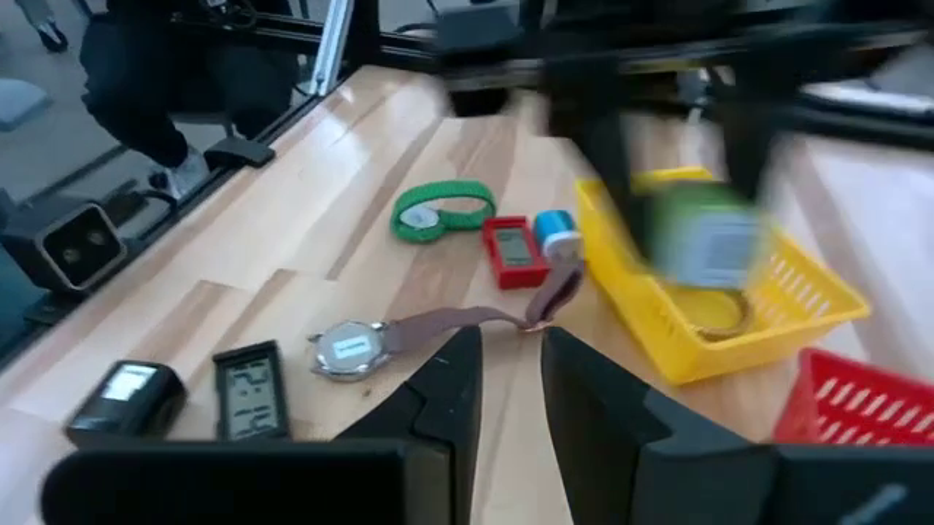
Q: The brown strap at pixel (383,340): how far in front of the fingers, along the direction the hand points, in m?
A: Roughly 0.151 m.
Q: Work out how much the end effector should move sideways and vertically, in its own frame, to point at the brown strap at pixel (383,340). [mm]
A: The in-plane displacement from the gripper axis to the brown strap at pixel (383,340) amounts to 61 mm to the left and 85 mm down.
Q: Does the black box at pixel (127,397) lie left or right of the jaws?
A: Hmm, left.
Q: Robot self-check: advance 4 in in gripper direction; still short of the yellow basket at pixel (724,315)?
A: Yes
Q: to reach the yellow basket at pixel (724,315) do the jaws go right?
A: Yes
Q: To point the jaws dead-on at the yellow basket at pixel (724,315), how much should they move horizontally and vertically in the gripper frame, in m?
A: Move the gripper 0.163 m to the right and 0.090 m down.
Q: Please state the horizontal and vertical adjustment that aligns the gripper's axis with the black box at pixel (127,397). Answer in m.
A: The sideways and vertical offset from the gripper's axis to the black box at pixel (127,397) is 0.170 m to the left and 0.080 m down.
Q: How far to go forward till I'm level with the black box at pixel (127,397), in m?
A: 0.088 m from the fingertips.
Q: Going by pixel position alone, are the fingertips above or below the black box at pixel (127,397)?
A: The fingertips appear above the black box at pixel (127,397) in the shot.
